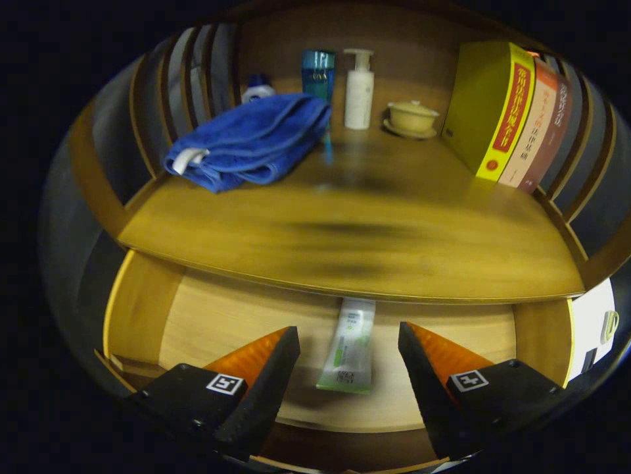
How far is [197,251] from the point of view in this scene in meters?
0.161

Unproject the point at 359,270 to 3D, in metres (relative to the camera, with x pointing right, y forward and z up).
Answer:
(0.029, 0.140, -0.025)

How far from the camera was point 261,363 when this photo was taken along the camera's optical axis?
0.302 feet

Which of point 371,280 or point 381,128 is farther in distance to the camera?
point 381,128

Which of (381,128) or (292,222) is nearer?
(292,222)

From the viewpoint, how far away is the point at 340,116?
0.336m

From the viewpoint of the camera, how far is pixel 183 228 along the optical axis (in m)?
0.182

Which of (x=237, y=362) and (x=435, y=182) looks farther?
(x=435, y=182)

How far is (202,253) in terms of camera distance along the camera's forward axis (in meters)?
0.159

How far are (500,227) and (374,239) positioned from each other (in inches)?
5.40

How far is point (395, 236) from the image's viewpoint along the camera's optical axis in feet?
0.514

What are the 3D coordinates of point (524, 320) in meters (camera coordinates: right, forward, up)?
(0.232, 0.137, -0.110)

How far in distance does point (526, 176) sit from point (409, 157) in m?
0.182

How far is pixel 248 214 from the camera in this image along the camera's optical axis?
184 millimetres

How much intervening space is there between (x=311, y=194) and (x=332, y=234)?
5.8 cm

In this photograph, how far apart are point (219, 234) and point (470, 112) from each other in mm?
366

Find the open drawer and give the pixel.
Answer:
(219, 316)

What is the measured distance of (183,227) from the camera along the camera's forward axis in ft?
0.598

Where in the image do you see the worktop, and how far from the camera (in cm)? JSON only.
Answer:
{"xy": [350, 230], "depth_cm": 16.4}
